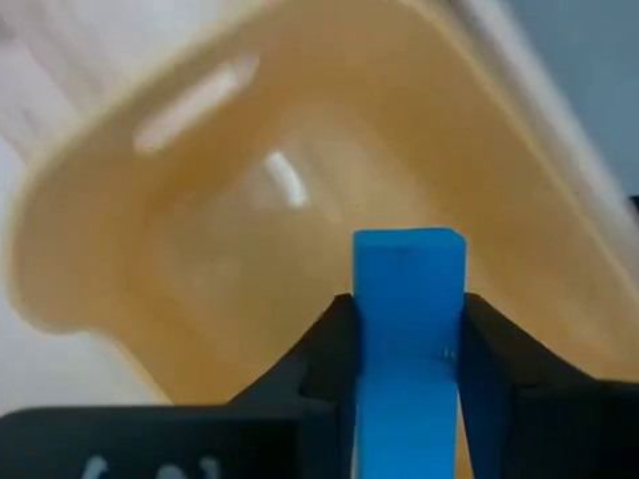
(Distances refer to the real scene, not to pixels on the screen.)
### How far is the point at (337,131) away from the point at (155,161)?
roughly 5.8 cm

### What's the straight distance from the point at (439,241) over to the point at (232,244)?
roughly 7.1 cm

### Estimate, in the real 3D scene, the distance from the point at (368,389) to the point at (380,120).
roughly 8.5 cm

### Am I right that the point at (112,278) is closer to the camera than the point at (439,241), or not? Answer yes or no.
no

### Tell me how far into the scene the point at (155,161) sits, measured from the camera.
roughly 13.7 cm

